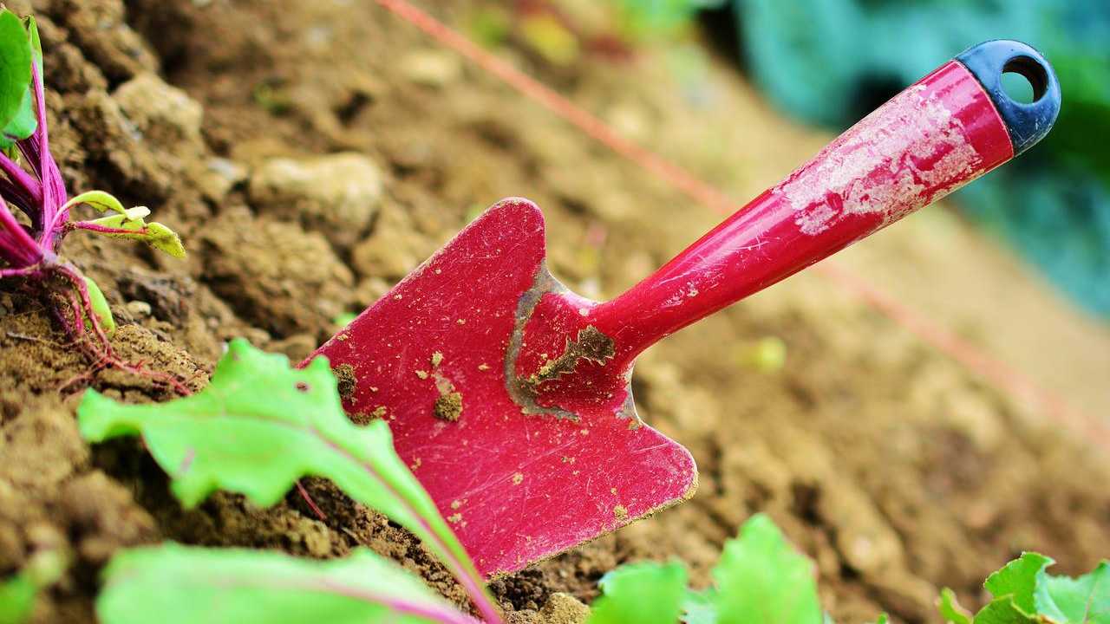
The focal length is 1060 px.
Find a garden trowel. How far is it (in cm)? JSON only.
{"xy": [569, 358], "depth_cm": 31.9}
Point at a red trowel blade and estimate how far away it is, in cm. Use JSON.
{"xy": [492, 435], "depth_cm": 31.4}
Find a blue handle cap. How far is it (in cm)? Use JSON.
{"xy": [1006, 106], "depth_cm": 27.9}
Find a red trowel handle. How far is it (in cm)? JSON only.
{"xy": [848, 191], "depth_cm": 28.8}
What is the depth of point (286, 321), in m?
0.37
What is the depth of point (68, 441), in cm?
25.1
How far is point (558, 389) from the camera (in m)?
0.32
